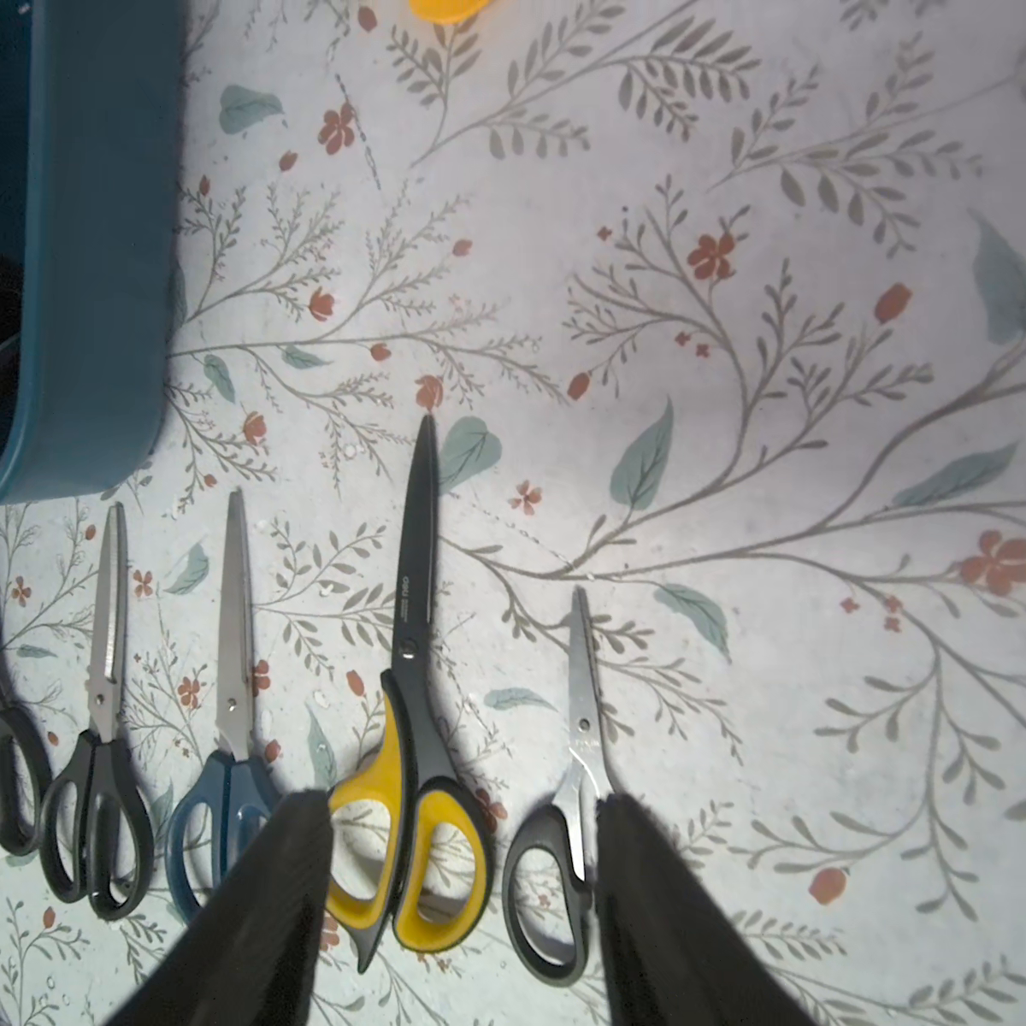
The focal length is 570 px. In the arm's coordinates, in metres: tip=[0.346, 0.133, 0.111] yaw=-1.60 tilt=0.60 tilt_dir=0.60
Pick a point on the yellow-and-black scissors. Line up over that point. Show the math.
Yellow-and-black scissors: pixel (409, 778)
Going straight down, the gripper lands at: (571, 674)
Error right in the picture ≈ -0.055 m
Error up in the picture ≈ -0.039 m
Picture right, in the arm's axes = (cos(yaw), sin(yaw)) = (cos(-1.60), sin(-1.60)) = (-0.029, -1.000)
Picture up, in the arm's axes = (-sin(yaw), cos(yaw)) = (1.000, -0.029)
Move = error right × picture right + error up × picture up = -0.055 × (-0.029, -1.000) + (-0.039) × (1.000, -0.029) = (-0.037, 0.056) m
Target = tip + move = (0.346, 0.133) + (-0.037, 0.056) = (0.309, 0.189) m
Distance to move = √((-0.037)² + 0.056²) = 0.067 m
Lined up before the move (within 0.02 m)? 0.067 ≥ 0.02, so no
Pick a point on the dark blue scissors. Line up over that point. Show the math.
Dark blue scissors: pixel (238, 796)
Going straight down, the gripper lands at: (571, 674)
Error right in the picture ≈ -0.131 m
Error up in the picture ≈ -0.058 m
Picture right, in the arm's axes = (cos(yaw), sin(yaw)) = (cos(-1.60), sin(-1.60)) = (-0.029, -1.000)
Picture up, in the arm's axes = (-sin(yaw), cos(yaw)) = (1.000, -0.029)
Move = error right × picture right + error up × picture up = -0.131 × (-0.029, -1.000) + (-0.058) × (1.000, -0.029) = (-0.054, 0.133) m
Target = tip + move = (0.346, 0.133) + (-0.054, 0.133) = (0.292, 0.266) m
Distance to move = √((-0.054)² + 0.133²) = 0.144 m
Lined up before the move (within 0.02 m)? 0.144 ≥ 0.02, so no
